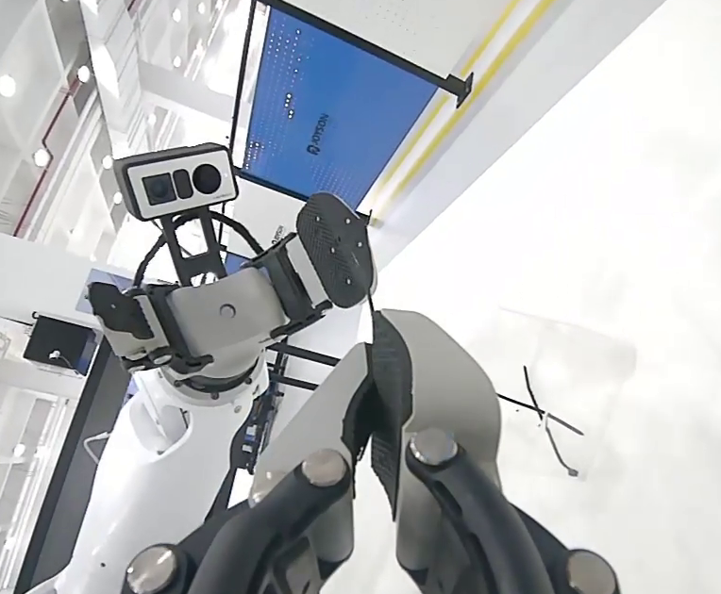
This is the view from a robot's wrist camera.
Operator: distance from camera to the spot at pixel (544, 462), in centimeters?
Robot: Its depth is about 29.9 centimeters.
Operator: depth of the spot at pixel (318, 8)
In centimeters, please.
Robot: Roughly 226.4 centimeters.
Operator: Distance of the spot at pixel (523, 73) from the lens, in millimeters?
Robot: It's roughly 1873 millimeters from the lens.
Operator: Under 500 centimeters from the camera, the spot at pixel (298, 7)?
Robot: Yep
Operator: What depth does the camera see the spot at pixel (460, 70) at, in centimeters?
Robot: About 245.9 centimeters.
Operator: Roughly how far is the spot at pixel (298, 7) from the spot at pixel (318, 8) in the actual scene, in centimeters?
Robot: About 10.0 centimeters, straight-line.
